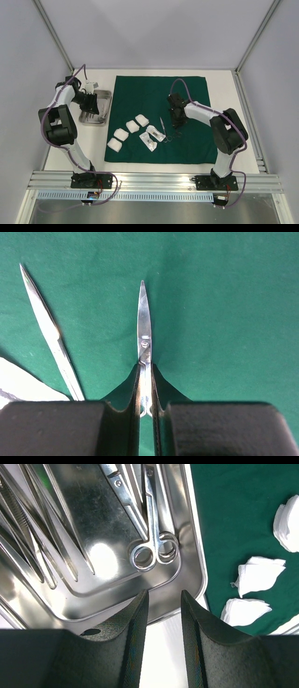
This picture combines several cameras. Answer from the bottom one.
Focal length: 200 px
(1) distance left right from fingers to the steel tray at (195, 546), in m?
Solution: right by 0.027
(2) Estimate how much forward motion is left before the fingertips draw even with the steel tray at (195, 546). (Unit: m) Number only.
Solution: 0.045
